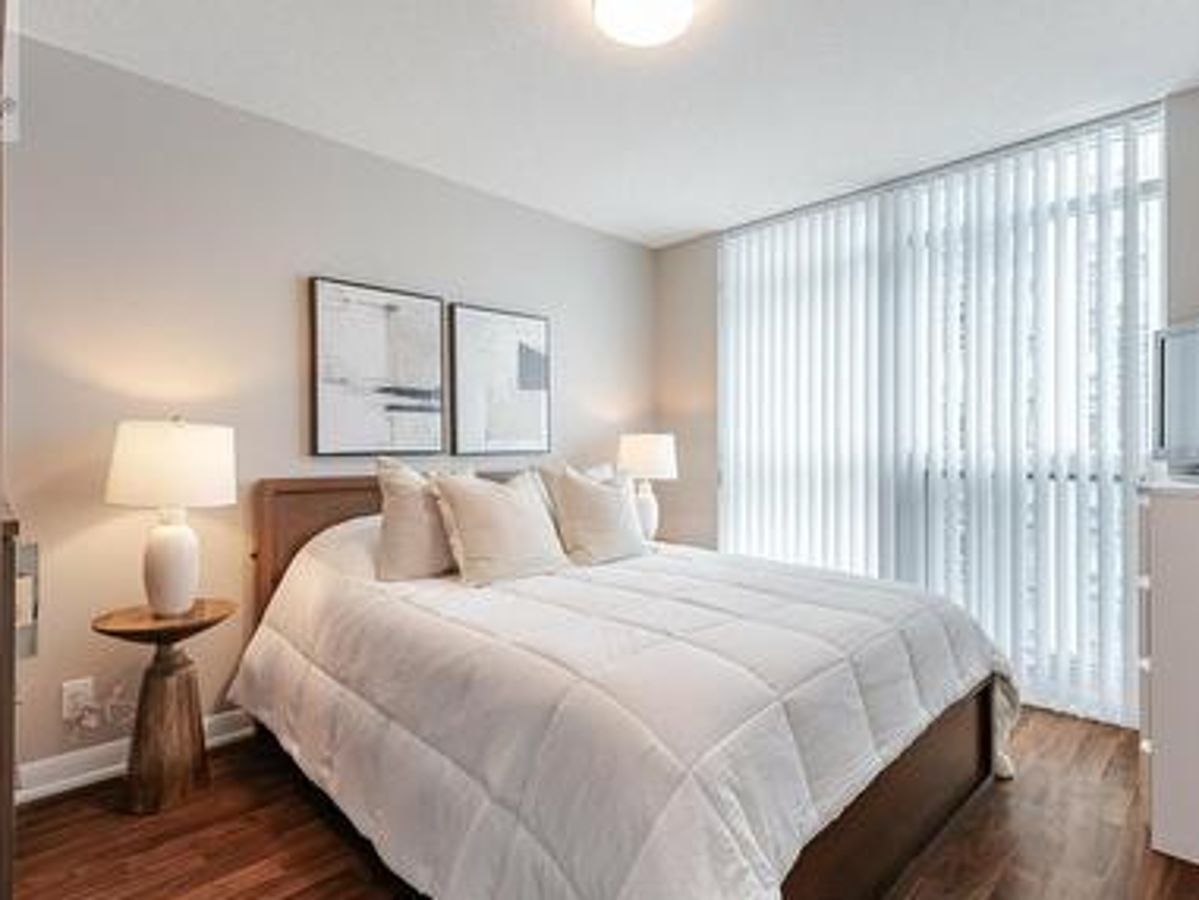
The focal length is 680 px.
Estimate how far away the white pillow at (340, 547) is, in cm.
259.4
